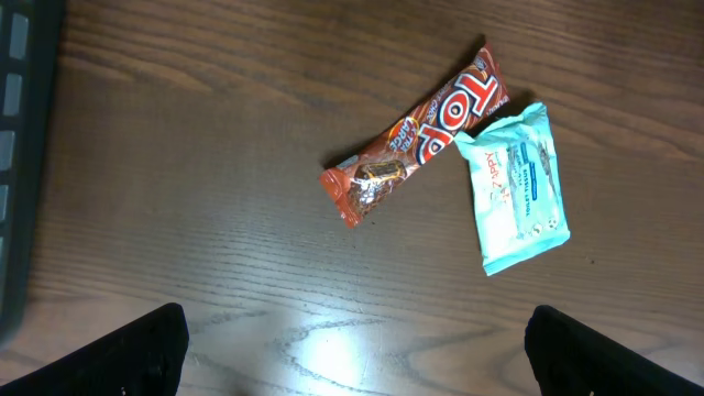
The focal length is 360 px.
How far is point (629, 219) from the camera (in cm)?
33.7
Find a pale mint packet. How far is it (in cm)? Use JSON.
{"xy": [509, 154], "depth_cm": 27.9}
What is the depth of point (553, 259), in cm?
33.5
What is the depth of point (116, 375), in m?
0.07
